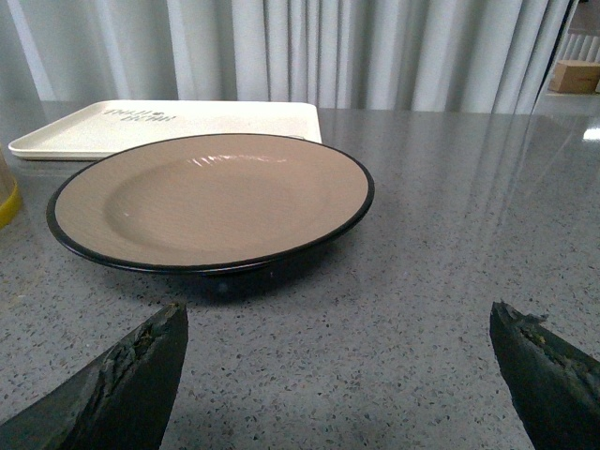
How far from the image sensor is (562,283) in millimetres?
259

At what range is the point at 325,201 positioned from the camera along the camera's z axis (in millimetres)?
279

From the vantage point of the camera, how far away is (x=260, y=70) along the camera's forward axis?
66.5cm

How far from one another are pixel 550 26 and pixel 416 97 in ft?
0.745

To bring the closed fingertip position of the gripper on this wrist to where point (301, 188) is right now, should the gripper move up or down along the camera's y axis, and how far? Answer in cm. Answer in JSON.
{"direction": "up", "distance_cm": 5.7}

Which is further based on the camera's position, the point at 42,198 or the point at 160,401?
the point at 42,198

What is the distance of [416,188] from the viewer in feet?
1.289

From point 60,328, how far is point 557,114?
32.47 inches

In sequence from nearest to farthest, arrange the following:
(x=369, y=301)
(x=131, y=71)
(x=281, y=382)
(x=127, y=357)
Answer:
(x=127, y=357), (x=281, y=382), (x=369, y=301), (x=131, y=71)

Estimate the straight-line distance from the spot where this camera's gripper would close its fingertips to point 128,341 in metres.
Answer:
0.049

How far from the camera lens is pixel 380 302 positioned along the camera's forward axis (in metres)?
0.239

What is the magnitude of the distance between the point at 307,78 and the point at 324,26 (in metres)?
0.089

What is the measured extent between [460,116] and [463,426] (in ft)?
2.037

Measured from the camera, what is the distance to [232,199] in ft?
1.042

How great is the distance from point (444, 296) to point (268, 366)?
125 millimetres

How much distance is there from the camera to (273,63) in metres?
0.659

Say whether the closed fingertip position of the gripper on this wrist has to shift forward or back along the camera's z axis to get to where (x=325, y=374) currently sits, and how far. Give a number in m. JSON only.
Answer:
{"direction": "forward", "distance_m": 0.090}

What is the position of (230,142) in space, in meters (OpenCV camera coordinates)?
(-0.068, -0.083, 0.360)

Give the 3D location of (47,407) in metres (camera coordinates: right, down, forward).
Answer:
(-0.043, 0.030, 0.062)

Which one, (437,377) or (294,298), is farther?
(294,298)

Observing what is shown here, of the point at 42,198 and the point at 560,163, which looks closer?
the point at 42,198

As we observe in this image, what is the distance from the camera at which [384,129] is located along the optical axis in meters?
0.587

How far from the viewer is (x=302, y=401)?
0.178m

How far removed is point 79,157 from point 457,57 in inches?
24.53

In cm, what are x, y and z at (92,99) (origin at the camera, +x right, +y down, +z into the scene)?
(-41.2, -25.7, 73.4)

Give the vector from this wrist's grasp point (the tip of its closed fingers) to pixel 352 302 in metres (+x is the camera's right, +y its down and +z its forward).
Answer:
(0.025, 0.024, 0.138)

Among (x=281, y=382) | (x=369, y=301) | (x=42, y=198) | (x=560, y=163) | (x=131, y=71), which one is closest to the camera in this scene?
(x=281, y=382)
